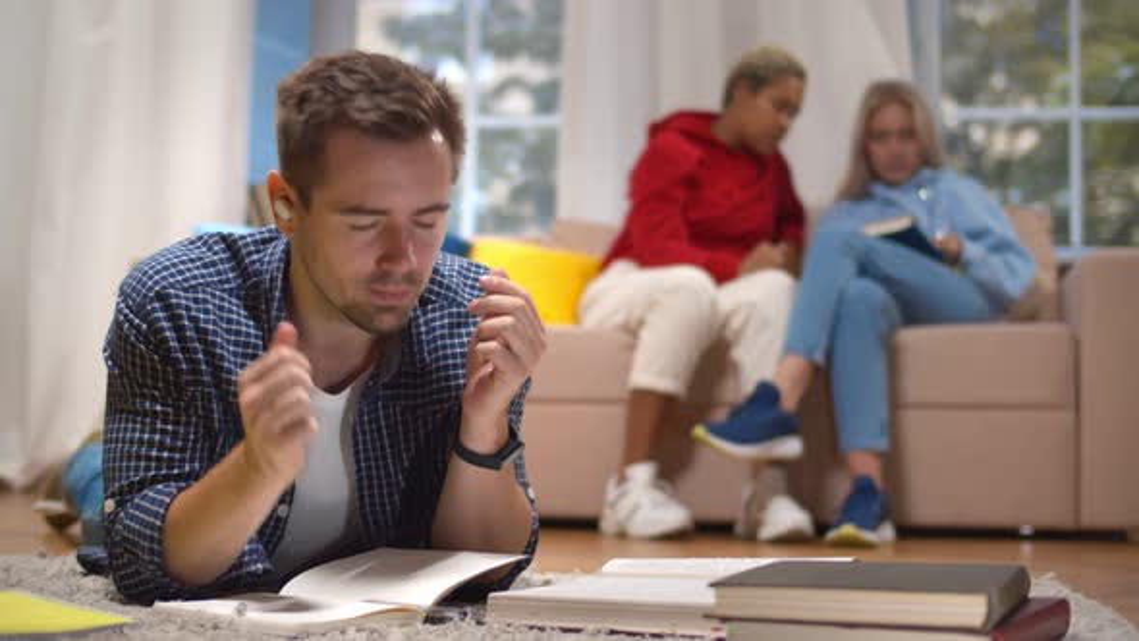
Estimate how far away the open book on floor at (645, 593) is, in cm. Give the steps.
Endpoints: (487, 620), (850, 558)
True size ≈ 38.2 cm
Size in the image = √((850 − 487)² + (620 − 558)²) = 368 px
Focal length ≈ 2330 px
Distance from the camera = focal length × true size / size in the image = 2330 × 38.2 / 368 = 241.9 cm
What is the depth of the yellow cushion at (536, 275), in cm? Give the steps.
Endpoints: (470, 245), (597, 270)
True size ≈ 26.0 cm
Size in the image = √((597 − 470)² + (270 − 245)²) = 129 px
Distance from the camera = focal length × true size / size in the image = 2330 × 26.0 / 129 = 469.6 cm
